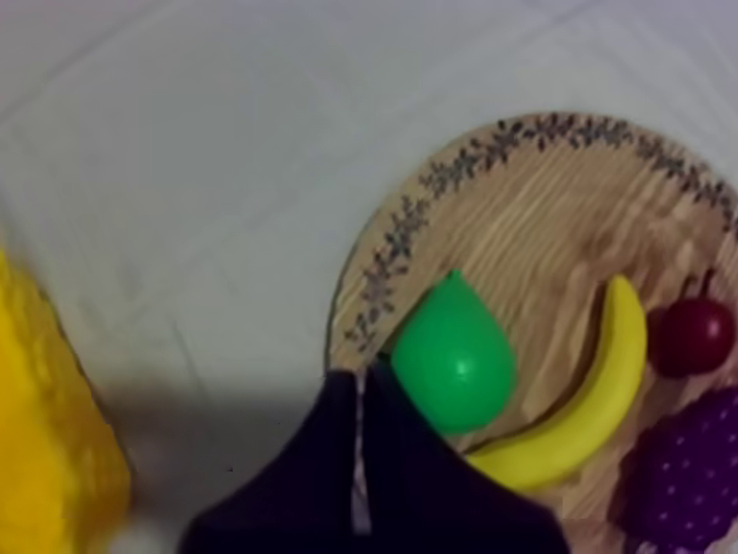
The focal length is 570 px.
(1) Tell me which of the pear @ (451, 360) and pixel (485, 53) sits nearer to the lens.
Solution: Going with the pear @ (451, 360).
(2) How much farther from the camera is pixel (536, 61) than pixel (566, 346)?
Solution: Estimated 0.056 m.
(3) Estimate how far from the lens pixel (87, 397) is.
Solution: That's 0.309 m.
(4) How far away does pixel (211, 252) sit from the point where this was shot?
Solution: Depth: 0.365 m.
(5) How long would a straight line from the pear @ (451, 360) to pixel (211, 252) be?
Solution: The distance is about 0.176 m.
(6) Quick one: depth of pixel (342, 273)?
Solution: It's 0.356 m away.
(7) I want to know how far pixel (734, 44) is from the camera.
Solution: Roughly 0.401 m from the viewpoint.
